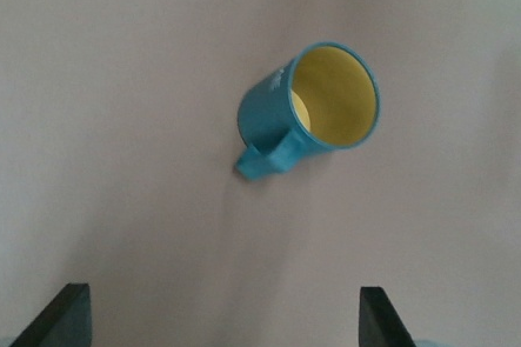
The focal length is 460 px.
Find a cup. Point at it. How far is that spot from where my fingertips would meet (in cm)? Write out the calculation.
Where the fingertips would meet: at (226, 294), depth ≈ 16.4 cm
Cup: at (315, 106), depth ≈ 40.0 cm
Forward = object depth - fingertip depth = 40.0 - 16.4 = 23.6 cm
Right of the fingertips ≈ 6.3 cm
Down from the fingertips ≈ -7.6 cm
Straight-line distance = sqrt(forward^2 + right^2 + down^2) = sqrt(23.6^2 + 6.3^2 + (-7.6)^2) = 25.6 cm
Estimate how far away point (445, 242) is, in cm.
48.0
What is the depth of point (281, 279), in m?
0.389
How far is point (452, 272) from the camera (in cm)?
47.6
